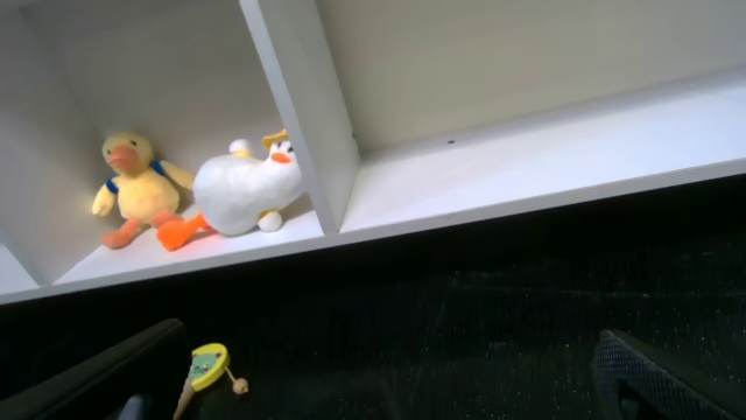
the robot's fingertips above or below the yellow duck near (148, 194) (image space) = below
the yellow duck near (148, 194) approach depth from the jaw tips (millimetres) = 315
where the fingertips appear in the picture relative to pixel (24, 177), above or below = below
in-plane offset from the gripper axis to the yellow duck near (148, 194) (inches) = left: 10.3 / down: 4.4
